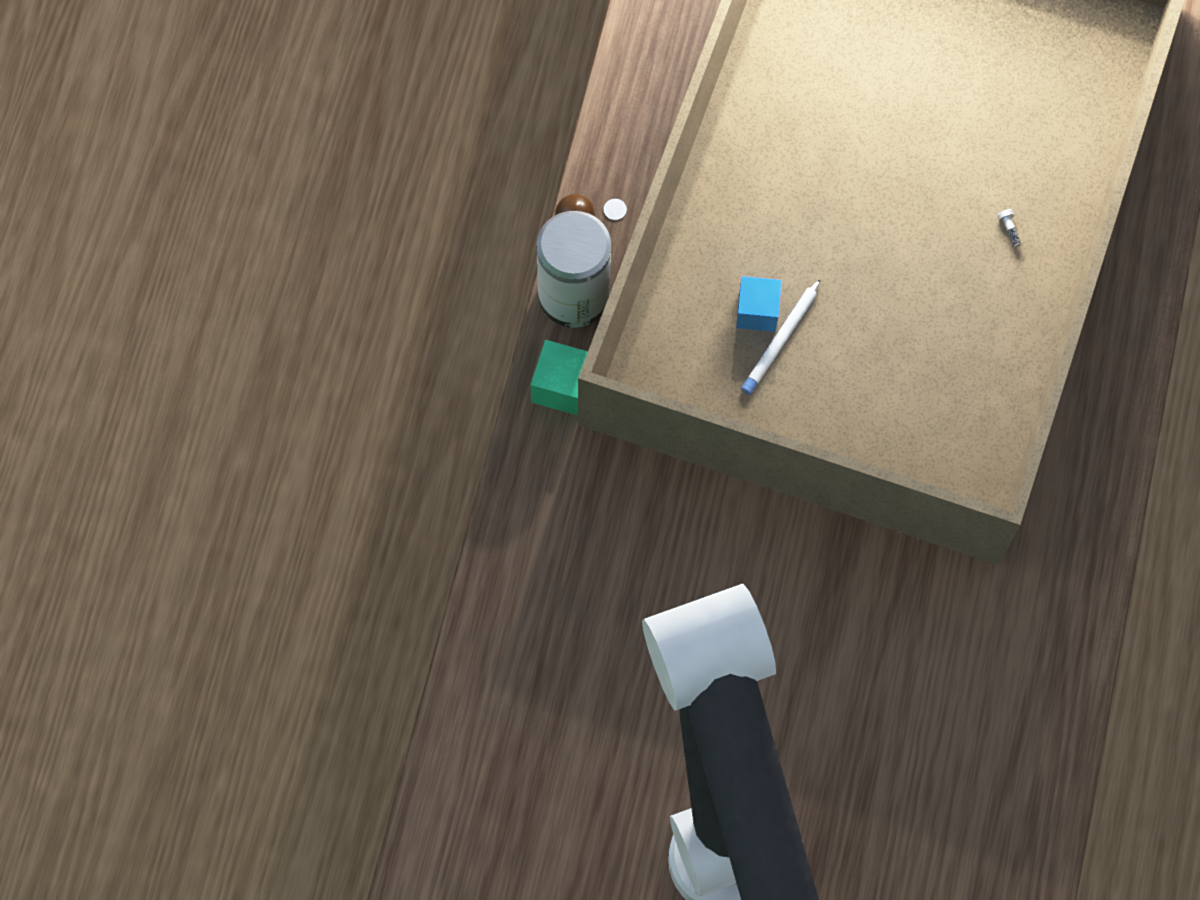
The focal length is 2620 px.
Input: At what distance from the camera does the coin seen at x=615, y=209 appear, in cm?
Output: 246
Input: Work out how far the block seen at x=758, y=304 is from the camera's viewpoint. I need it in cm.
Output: 239
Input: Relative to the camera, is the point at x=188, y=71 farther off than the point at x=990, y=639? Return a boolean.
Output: True
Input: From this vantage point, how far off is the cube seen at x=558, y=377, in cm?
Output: 236
